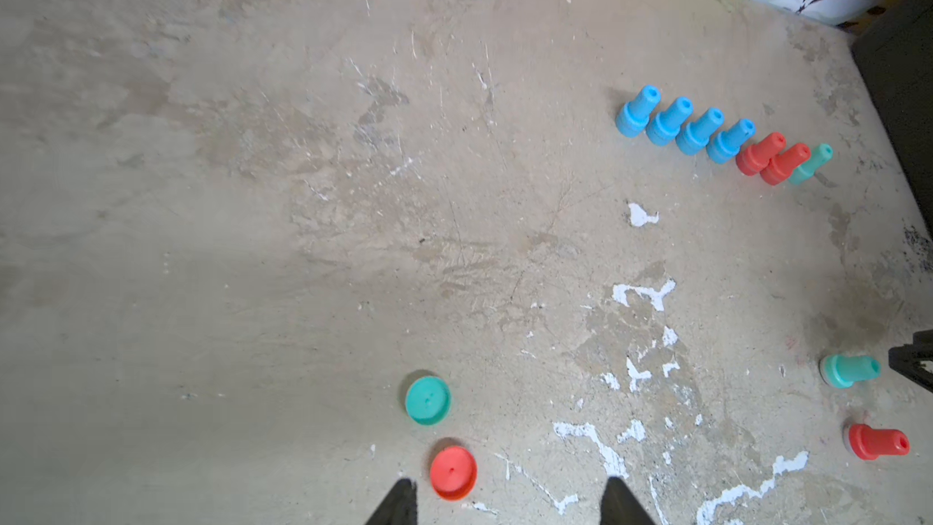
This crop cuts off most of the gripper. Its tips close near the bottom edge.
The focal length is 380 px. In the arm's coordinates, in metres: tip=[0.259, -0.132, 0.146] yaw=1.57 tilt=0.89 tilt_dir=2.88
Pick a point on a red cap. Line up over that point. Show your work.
Red cap: at (454, 472)
Where the gripper would land: (441, 472)
Offset right in the picture: about 0.007 m
Offset up in the picture: about 0.000 m
Picture right, in the arm's axes = (cos(yaw), sin(yaw)) = (cos(1.57), sin(1.57)) = (0.001, 1.000)
Picture up, in the arm's axes = (-sin(yaw), cos(yaw)) = (-1.000, 0.001)
Move = offset right * picture right + offset up * picture up = 0.007 * (0.001, 1.000) + 0.000 * (-1.000, 0.001) = (0.000, 0.007) m
Target = tip + move = (0.259, -0.132) + (0.000, 0.007) = (0.259, -0.125) m
Distance to move = sqrt(0.000^2 + 0.007^2) = 0.007 m
Lined up before moving (within 0.02 m)? 0.007 < 0.02, so yes
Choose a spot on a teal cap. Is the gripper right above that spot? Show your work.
Teal cap: at (427, 400)
Where the gripper would land: (441, 472)
Offset right in the picture: about -0.011 m
Offset up in the picture: about 0.036 m
Picture right, in the arm's axes = (cos(yaw), sin(yaw)) = (cos(1.57), sin(1.57)) = (0.001, 1.000)
Picture up, in the arm's axes = (-sin(yaw), cos(yaw)) = (-1.000, 0.001)
Move = offset right * picture right + offset up * picture up = -0.011 * (0.001, 1.000) + 0.036 * (-1.000, 0.001) = (-0.036, -0.011) m
Target = tip + move = (0.259, -0.132) + (-0.036, -0.011) = (0.223, -0.143) m
Distance to move = sqrt((-0.036)^2 + (-0.011)^2) = 0.038 m
Lined up (within 0.02 m)? 0.038 >= 0.02, so no
